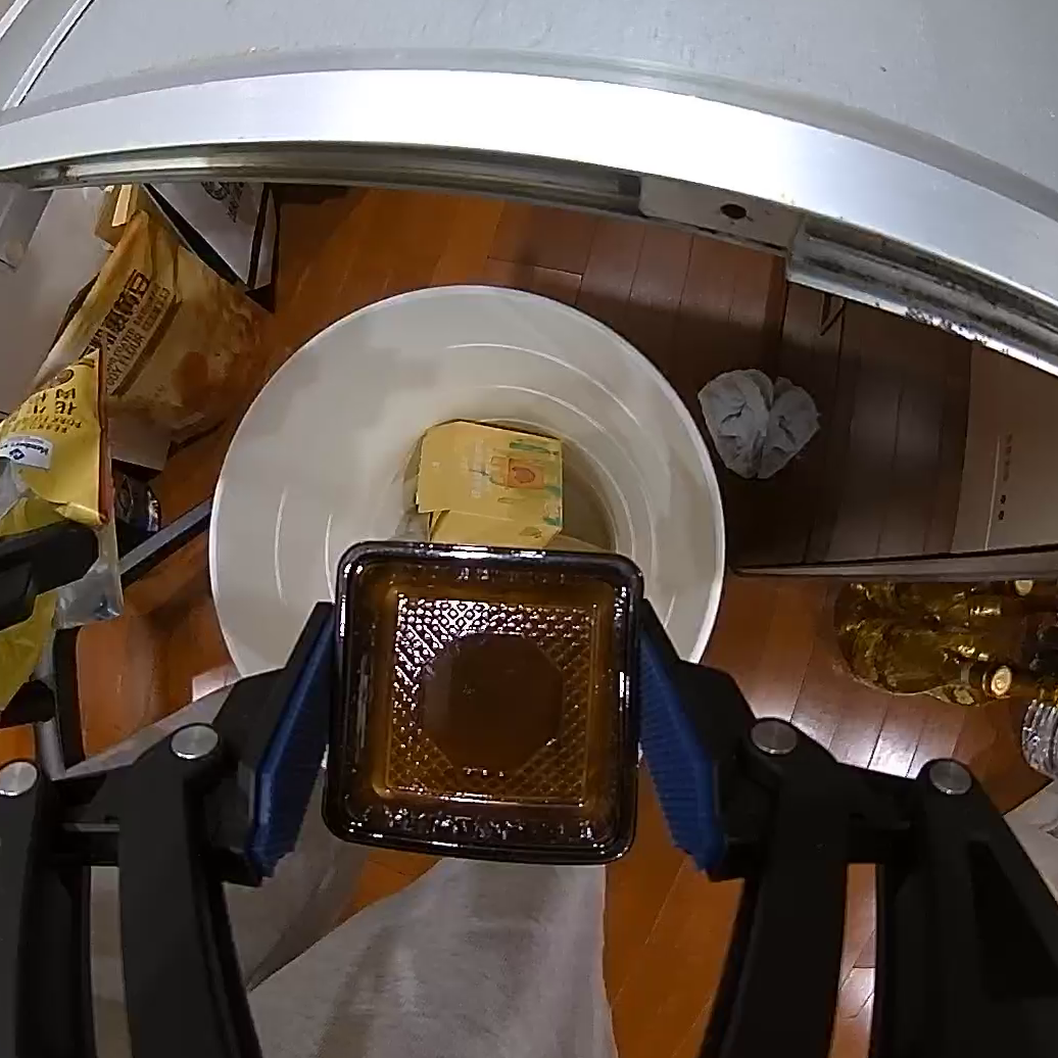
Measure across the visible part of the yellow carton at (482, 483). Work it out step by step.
True size ≈ 10.9 cm
Edge pixels: (410, 479), (561, 488)
Apparent size = √((561 - 410)² + (488 - 479)²) = 151 px
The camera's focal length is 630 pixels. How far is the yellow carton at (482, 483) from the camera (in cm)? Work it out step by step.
Distance = focal length × true size / apparent size = 630 × 10.9 / 151 = 45.5 cm
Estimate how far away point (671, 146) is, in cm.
7.9
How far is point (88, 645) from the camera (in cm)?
91.0
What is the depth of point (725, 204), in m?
0.089
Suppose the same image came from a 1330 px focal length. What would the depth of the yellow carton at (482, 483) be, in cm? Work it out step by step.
Distance = focal length × true size / apparent size = 1330 × 10.9 / 151 = 96.0 cm
